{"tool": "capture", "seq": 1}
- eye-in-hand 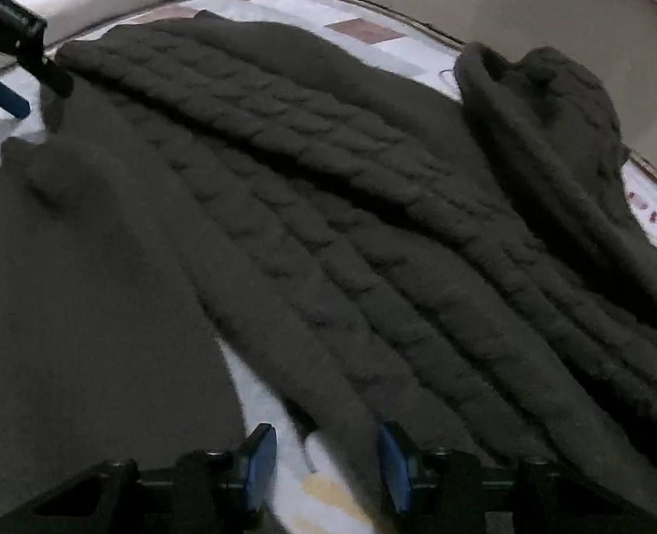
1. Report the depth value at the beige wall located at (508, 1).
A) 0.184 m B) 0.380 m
B)
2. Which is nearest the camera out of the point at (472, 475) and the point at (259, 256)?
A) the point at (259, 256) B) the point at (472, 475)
B)
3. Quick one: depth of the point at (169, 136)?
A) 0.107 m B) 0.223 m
B)
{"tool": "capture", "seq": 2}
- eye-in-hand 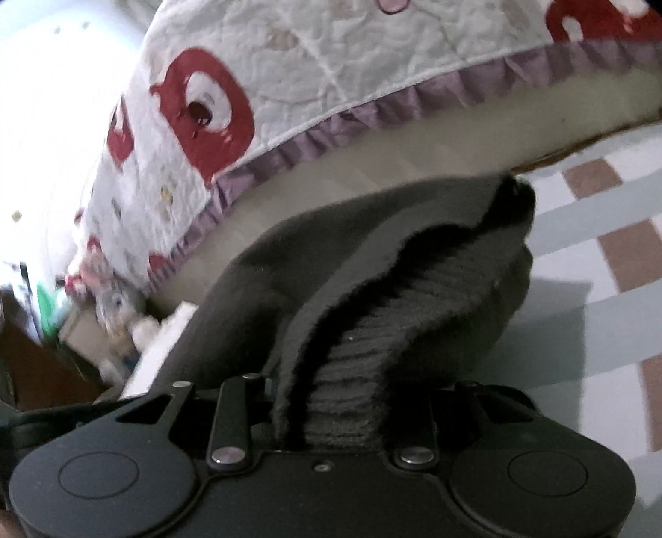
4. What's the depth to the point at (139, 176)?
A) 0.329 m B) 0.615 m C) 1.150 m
B)
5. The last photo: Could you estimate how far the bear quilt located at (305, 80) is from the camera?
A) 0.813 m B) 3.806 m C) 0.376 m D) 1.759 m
C)
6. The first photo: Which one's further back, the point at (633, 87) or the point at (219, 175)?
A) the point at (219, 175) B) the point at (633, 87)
B)
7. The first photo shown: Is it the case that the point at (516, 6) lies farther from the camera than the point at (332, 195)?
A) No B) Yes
B)
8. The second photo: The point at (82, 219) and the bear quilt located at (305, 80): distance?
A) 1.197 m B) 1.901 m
A)
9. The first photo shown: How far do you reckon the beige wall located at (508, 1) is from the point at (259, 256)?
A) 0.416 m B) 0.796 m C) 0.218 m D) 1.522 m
A)
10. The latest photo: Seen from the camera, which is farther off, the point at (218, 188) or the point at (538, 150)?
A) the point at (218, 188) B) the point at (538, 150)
A)
